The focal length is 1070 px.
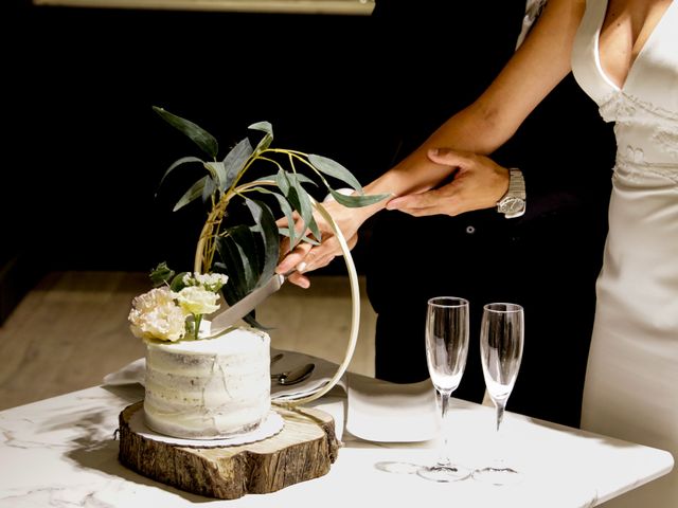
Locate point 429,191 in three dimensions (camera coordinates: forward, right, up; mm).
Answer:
(2066, 176, 122)

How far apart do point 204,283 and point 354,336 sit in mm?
236

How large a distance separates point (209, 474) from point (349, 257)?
38cm

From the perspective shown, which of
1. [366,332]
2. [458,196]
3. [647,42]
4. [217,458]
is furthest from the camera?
[366,332]

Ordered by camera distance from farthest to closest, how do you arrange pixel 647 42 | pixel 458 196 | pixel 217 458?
pixel 458 196 → pixel 647 42 → pixel 217 458

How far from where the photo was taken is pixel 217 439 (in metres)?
1.50

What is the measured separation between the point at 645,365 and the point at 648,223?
24cm

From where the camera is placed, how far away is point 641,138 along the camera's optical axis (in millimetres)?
1774

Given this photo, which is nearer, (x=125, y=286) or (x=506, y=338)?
(x=506, y=338)

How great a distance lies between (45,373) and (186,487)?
283 cm

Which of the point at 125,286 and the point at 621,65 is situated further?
the point at 125,286

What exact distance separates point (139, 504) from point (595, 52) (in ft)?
3.46

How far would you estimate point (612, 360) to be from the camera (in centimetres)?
186

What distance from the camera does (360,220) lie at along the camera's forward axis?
2082mm

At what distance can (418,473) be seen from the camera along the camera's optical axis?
152 centimetres

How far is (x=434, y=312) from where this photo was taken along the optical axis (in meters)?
1.52

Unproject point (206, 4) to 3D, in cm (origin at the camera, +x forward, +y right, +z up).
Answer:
(511, -64, 120)

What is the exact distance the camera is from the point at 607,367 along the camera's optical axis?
6.12ft

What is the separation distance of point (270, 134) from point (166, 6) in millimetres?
3849

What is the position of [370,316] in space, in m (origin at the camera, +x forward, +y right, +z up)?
(4.98, 0.15, -0.29)

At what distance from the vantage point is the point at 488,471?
1.53 metres

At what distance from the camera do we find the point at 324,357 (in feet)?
14.2
